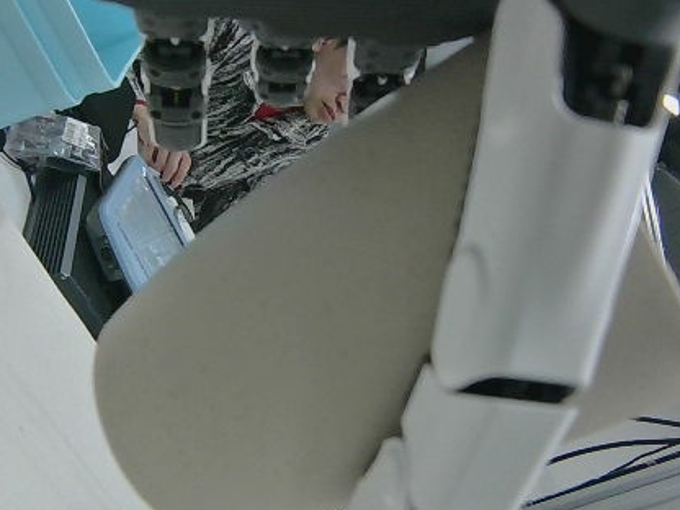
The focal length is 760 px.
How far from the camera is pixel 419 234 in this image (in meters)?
0.104

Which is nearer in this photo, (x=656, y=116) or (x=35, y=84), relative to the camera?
(x=656, y=116)

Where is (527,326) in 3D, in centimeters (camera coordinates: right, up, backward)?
(2.0, -0.8, -8.2)

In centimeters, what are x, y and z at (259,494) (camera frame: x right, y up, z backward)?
(-1.2, -3.6, -11.5)

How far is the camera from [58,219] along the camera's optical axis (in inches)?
28.35

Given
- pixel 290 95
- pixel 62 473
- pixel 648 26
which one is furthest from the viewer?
pixel 62 473

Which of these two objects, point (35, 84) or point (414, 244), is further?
point (35, 84)

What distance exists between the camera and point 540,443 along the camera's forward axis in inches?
3.52

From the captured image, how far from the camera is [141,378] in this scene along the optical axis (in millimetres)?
116

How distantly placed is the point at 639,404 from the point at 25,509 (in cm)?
41.1

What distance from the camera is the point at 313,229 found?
109 mm

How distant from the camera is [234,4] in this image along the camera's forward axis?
0.091m

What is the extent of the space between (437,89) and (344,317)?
0.035 metres

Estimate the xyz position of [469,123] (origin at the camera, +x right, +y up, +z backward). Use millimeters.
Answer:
(18, 18, -103)

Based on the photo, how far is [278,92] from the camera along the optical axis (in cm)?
20.5

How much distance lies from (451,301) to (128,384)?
56 mm

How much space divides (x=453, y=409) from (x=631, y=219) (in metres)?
0.029

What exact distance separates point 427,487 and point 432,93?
0.053 meters

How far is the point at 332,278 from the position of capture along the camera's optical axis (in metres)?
0.108

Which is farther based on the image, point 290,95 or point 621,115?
point 290,95

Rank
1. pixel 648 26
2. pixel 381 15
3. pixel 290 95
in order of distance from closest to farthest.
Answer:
pixel 648 26 → pixel 381 15 → pixel 290 95

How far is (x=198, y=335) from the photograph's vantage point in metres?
0.113

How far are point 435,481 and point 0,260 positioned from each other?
47.7 centimetres
